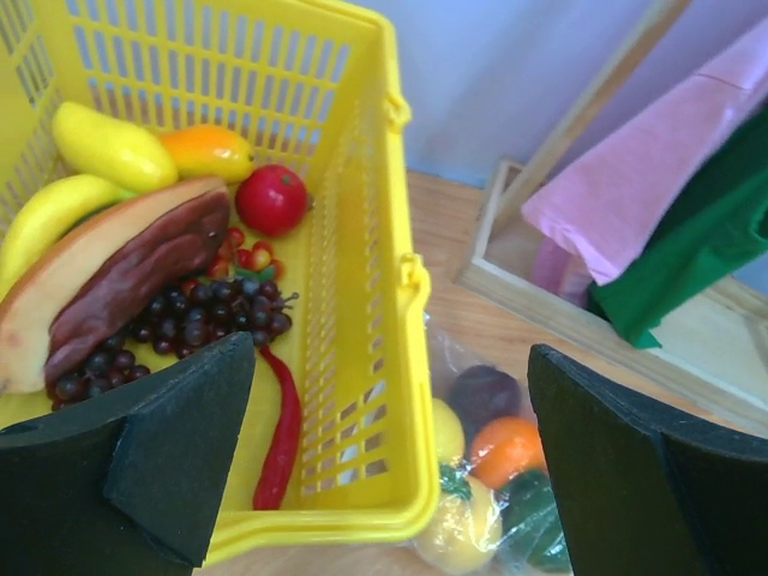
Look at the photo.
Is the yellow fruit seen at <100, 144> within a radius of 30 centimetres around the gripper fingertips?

no

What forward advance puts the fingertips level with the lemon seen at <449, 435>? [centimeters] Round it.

about 9 centimetres

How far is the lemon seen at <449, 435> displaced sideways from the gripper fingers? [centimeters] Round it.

right by 5 centimetres

